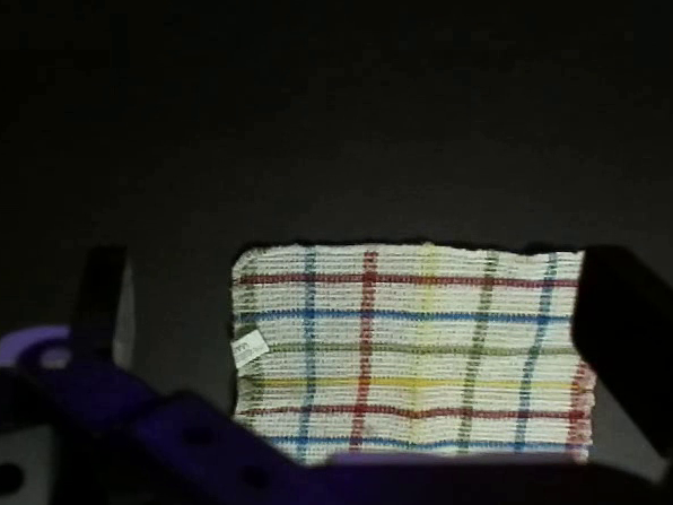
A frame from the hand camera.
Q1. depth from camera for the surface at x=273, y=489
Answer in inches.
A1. ~3.3 inches.

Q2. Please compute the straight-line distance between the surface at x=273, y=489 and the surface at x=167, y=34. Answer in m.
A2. ~0.502 meters.

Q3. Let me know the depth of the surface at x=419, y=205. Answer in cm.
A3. ~60.9 centimeters.

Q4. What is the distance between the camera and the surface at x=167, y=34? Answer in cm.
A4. ~54.4 centimeters.

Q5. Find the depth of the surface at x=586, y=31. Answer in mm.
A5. ~575 millimeters.

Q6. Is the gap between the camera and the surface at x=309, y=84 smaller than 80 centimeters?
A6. Yes.

